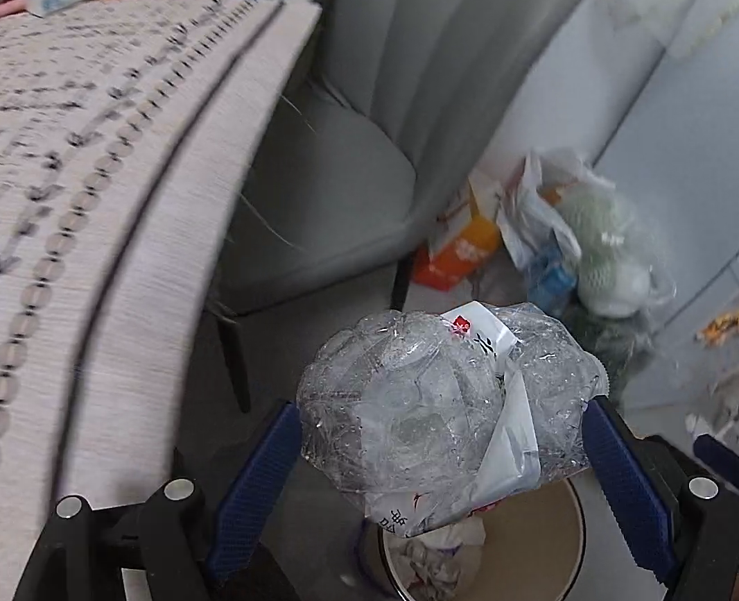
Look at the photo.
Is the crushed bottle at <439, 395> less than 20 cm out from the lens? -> yes
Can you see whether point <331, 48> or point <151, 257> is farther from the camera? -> point <331, 48>
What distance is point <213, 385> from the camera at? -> 85.7 cm
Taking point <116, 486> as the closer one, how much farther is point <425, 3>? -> 48.1 cm
